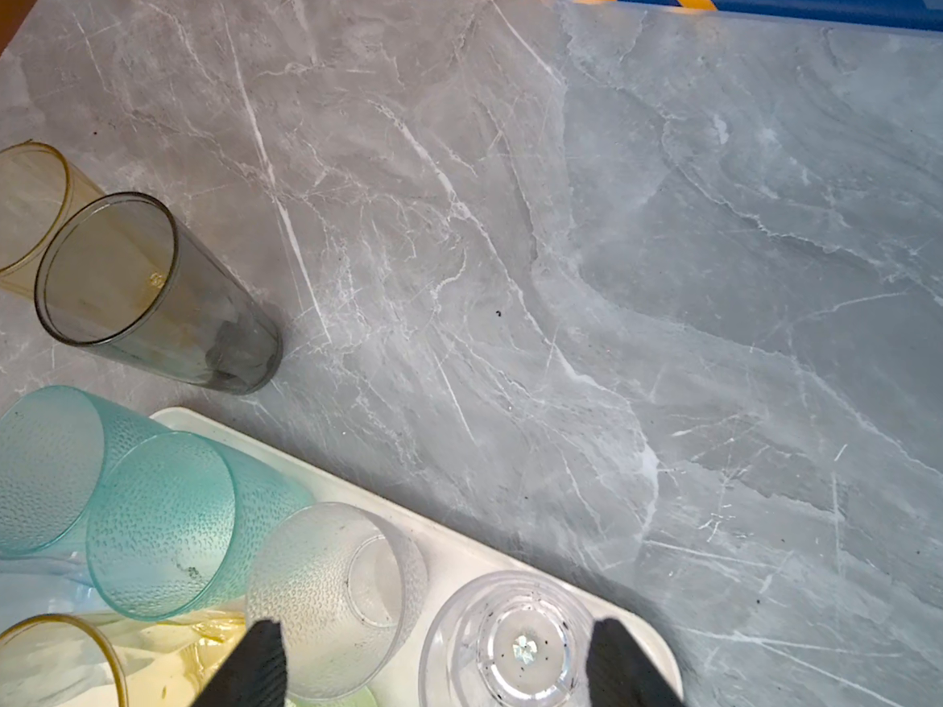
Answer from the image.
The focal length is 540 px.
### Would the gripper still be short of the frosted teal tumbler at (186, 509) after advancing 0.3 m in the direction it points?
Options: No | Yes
No

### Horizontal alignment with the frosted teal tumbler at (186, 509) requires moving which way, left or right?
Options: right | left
left

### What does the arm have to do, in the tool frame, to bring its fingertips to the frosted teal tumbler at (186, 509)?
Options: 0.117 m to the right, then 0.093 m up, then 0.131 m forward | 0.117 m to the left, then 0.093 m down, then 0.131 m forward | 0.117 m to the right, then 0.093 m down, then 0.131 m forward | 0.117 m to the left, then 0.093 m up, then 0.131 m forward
0.117 m to the left, then 0.093 m down, then 0.131 m forward

